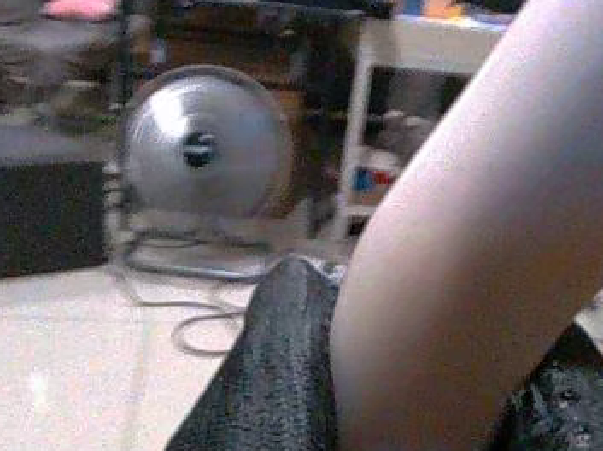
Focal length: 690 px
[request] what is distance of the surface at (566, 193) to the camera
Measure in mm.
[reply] about 60 mm
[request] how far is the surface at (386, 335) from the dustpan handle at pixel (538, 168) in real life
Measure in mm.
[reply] about 21 mm
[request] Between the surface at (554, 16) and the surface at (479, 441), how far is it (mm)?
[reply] about 41 mm
